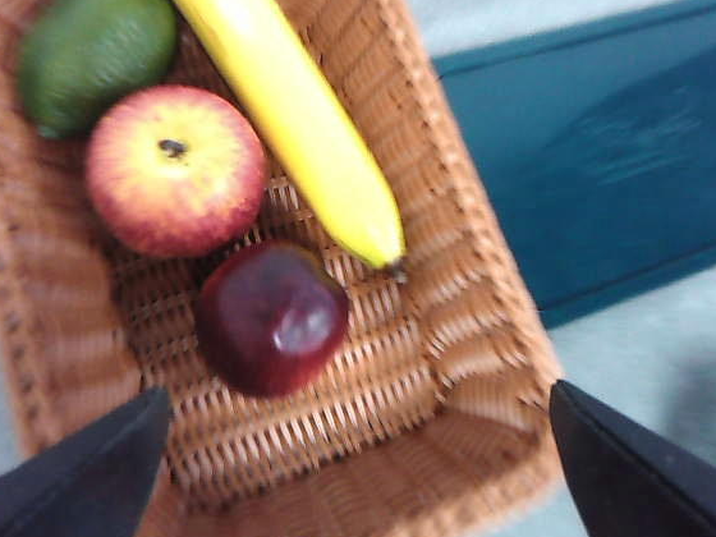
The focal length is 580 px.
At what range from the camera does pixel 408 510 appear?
22.2 cm

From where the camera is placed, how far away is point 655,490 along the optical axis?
85 mm

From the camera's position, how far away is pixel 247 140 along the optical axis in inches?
9.19

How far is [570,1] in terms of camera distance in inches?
14.18

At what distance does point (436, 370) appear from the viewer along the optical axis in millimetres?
282

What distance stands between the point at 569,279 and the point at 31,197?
26.0 cm

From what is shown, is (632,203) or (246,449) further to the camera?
(632,203)

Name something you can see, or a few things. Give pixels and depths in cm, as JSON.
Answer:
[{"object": "green fruit", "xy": [97, 46], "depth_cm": 24.3}, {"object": "plum", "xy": [271, 319], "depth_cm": 22.2}, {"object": "banana", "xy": [281, 106], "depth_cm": 25.6}, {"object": "red-yellow peach", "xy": [175, 170], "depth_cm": 22.0}, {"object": "basket", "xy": [454, 324], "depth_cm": 26.5}]

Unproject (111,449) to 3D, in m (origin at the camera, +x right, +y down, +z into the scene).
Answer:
(-0.042, 0.031, 0.099)

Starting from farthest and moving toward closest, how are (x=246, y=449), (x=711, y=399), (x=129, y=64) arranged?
(x=711, y=399) > (x=246, y=449) > (x=129, y=64)

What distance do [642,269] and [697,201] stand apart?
58 millimetres

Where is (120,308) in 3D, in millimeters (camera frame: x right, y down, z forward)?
(-107, 18, 264)

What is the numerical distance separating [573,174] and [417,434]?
171 millimetres

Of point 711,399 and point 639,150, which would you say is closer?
point 711,399

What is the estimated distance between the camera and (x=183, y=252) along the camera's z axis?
0.232m

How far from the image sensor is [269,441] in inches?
10.52

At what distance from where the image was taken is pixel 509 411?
0.801ft

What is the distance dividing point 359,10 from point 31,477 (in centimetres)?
25.5
